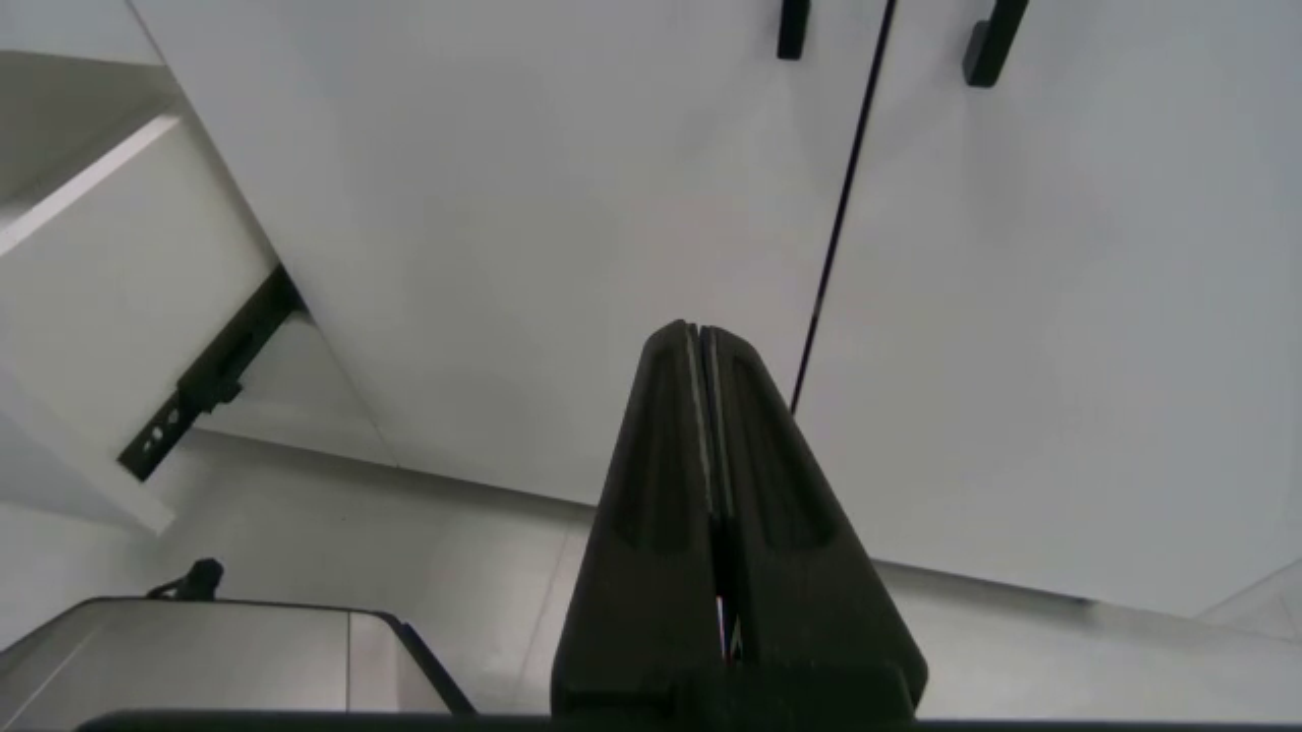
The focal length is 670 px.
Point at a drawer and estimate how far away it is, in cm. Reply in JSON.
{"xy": [137, 261], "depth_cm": 42.2}
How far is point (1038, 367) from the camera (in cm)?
48.0
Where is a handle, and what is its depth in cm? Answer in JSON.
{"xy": [991, 31], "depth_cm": 25.7}
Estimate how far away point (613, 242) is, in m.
0.444
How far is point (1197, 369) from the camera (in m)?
0.458
